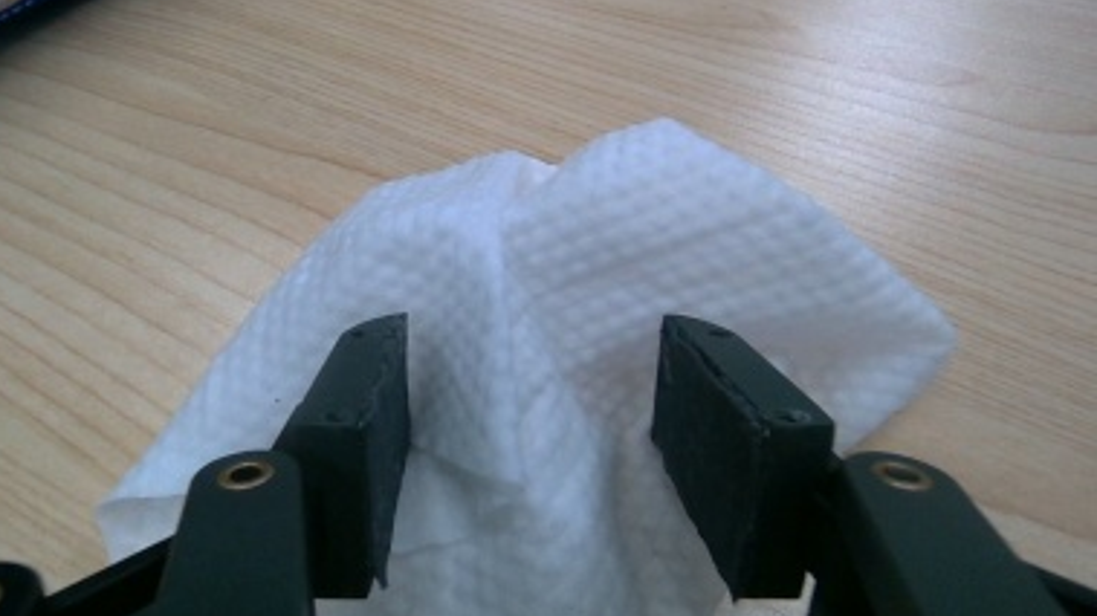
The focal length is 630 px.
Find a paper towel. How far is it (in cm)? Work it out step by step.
Location: (565, 331)
Endpoints: (307, 253), (725, 596)
Span in the image = √((725 − 307)² + (596 − 253)²) = 541 px
True span ≈ 8.5 cm
Depth = focal length × true span / span in the image = 630 × 8.5 / 541 = 9.9 cm
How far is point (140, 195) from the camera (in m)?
0.138
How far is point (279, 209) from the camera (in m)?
0.136
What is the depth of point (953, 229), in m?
0.132
